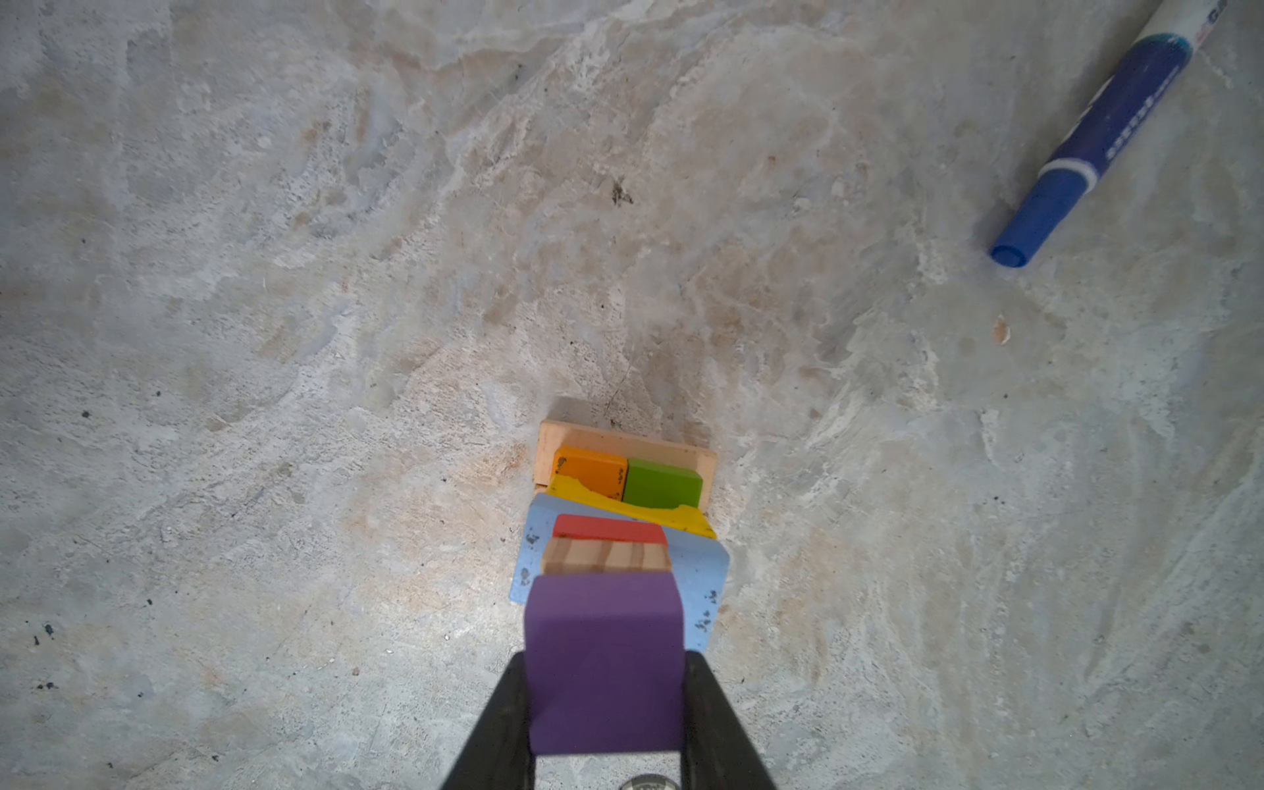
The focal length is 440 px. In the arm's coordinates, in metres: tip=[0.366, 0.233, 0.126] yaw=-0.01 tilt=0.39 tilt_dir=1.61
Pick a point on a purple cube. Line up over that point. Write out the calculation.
Purple cube: pixel (605, 658)
Spot straight below the gripper: (602, 679)
Gap right in the picture: about 0.001 m
Gap up in the picture: about 0.012 m
Picture right, in the arm's axes = (cos(yaw), sin(yaw)) = (cos(-0.01), sin(-0.01)) = (1.000, -0.010)
Picture up, in the arm's axes = (-sin(yaw), cos(yaw)) = (0.010, 1.000)
Move = gap right * picture right + gap up * picture up = 0.001 * (1.000, -0.010) + 0.012 * (0.010, 1.000) = (0.001, 0.012) m
New position = tip + move = (0.366, 0.233) + (0.001, 0.012) = (0.367, 0.245) m
Length of the move = sqrt(0.001^2 + 0.012^2) = 0.012 m
Lined up before moving (within 0.02 m)? 0.012 < 0.02, so yes
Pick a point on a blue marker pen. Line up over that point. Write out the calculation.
Blue marker pen: pixel (1108, 130)
Spot straight below the gripper: (602, 679)
Gap right in the picture: about 0.192 m
Gap up in the picture: about 0.149 m
Picture right, in the arm's axes = (cos(yaw), sin(yaw)) = (cos(-0.01), sin(-0.01)) = (1.000, -0.010)
Picture up, in the arm's axes = (-sin(yaw), cos(yaw)) = (0.010, 1.000)
Move = gap right * picture right + gap up * picture up = 0.192 * (1.000, -0.010) + 0.149 * (0.010, 1.000) = (0.193, 0.147) m
New position = tip + move = (0.366, 0.233) + (0.193, 0.147) = (0.559, 0.380) m
Length of the move = sqrt(0.193^2 + 0.147^2) = 0.243 m
Lined up before moving (within 0.02 m)? 0.243 >= 0.02, so no
